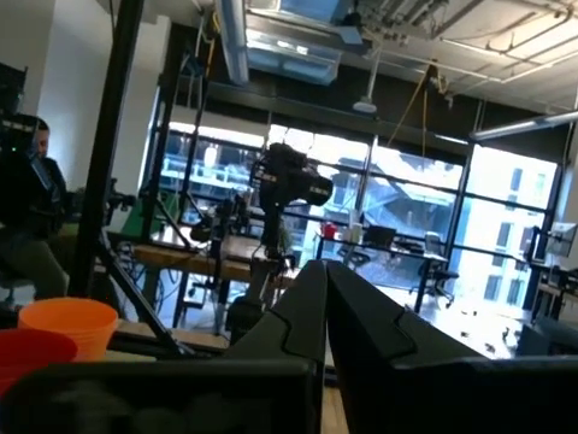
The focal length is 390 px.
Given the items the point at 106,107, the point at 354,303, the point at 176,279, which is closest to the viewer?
the point at 354,303

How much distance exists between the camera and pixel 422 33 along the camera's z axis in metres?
3.638

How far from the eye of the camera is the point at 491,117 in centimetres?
491.1

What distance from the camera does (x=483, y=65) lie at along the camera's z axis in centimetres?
411.6

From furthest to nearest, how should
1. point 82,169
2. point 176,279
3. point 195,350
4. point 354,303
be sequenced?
1. point 82,169
2. point 176,279
3. point 195,350
4. point 354,303

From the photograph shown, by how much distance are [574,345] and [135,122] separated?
14.502ft

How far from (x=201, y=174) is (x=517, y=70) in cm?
367.6

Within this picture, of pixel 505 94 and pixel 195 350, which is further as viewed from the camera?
pixel 505 94

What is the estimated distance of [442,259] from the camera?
15.836 ft

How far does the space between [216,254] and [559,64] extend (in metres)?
3.898

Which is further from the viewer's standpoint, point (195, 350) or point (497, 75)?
point (497, 75)

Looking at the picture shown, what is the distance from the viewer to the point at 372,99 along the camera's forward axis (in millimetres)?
4917

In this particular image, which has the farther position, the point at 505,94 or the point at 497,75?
the point at 505,94

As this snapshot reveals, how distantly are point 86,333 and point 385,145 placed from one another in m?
4.814

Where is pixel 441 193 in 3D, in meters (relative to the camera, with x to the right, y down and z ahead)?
(1.966, -0.304, 5.018)

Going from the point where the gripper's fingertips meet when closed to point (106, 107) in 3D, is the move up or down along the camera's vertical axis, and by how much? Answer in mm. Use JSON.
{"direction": "up", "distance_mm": 240}

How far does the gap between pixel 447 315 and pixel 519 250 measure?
1.344m

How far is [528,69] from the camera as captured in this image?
3.951 m

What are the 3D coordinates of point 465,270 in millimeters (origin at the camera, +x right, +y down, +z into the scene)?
(2309, 701, 5082)

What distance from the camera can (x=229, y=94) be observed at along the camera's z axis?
4.873 metres

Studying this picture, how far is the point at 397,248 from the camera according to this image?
4.870 metres

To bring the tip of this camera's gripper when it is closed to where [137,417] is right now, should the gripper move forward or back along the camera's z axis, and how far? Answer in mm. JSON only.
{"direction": "back", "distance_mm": 74}

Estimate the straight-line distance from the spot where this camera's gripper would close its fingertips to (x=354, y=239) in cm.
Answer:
466.3

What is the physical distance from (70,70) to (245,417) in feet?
14.223

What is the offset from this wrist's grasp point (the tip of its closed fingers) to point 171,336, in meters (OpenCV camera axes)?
(-0.266, 0.241, 0.744)

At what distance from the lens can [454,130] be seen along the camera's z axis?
492.4cm

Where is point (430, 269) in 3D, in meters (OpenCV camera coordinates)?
(1.846, 0.682, 5.082)
